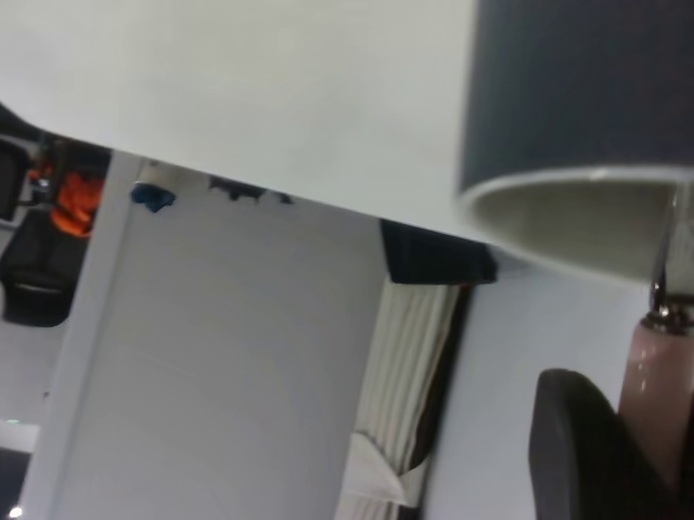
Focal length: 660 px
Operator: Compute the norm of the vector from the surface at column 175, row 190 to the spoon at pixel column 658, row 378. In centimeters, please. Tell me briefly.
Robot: Looks like 148.8 cm.
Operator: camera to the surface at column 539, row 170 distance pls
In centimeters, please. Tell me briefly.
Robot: I'd say 8.3 cm.
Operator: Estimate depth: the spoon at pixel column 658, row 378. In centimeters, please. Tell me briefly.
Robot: That's 10.4 cm.
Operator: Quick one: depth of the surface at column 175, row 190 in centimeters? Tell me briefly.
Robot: The camera is 150.8 cm from the surface at column 175, row 190.
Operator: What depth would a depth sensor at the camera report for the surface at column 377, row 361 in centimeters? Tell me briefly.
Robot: Estimated at 139.2 cm.
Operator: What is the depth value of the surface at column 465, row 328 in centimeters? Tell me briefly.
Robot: 122.1 cm or so.
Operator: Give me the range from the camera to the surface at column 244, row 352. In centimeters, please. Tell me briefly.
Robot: Estimated at 151.5 cm.
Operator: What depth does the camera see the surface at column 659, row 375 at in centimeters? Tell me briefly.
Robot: About 10.4 cm from the camera.
